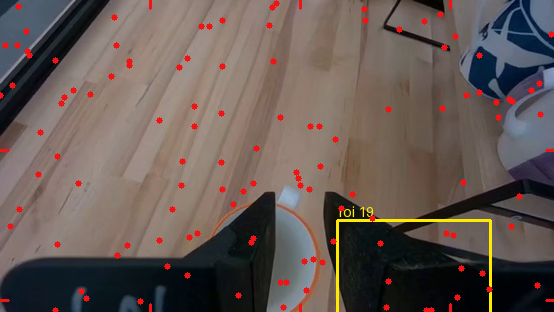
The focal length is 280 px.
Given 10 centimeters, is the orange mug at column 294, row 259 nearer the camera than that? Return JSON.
{"result": false}
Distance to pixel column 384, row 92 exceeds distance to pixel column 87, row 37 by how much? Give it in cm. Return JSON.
{"result_cm": 7.6}
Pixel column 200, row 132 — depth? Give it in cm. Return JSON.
{"result_cm": 35.4}
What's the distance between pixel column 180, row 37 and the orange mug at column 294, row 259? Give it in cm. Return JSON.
{"result_cm": 35.9}
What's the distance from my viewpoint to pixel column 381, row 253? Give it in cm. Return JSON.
{"result_cm": 6.2}
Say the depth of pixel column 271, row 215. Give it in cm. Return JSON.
{"result_cm": 8.6}
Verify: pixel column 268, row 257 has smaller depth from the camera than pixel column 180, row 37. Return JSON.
{"result": true}
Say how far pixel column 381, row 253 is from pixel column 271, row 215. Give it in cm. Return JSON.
{"result_cm": 3.5}
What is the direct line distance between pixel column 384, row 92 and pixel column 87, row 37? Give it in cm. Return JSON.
{"result_cm": 44.1}
